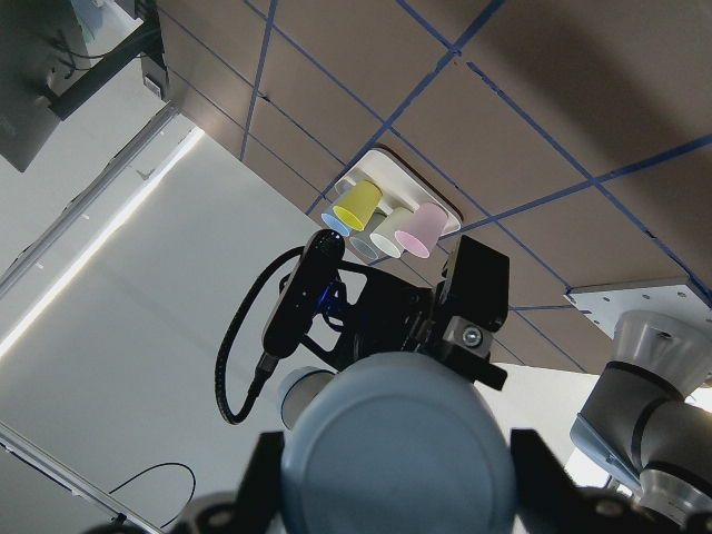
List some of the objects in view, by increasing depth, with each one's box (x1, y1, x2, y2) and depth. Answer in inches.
1. pink cup: [395, 202, 448, 258], 36.4 in
2. white tray: [335, 148, 462, 235], 38.8 in
3. white cup: [370, 207, 413, 258], 40.3 in
4. yellow cup: [333, 180, 382, 231], 41.1 in

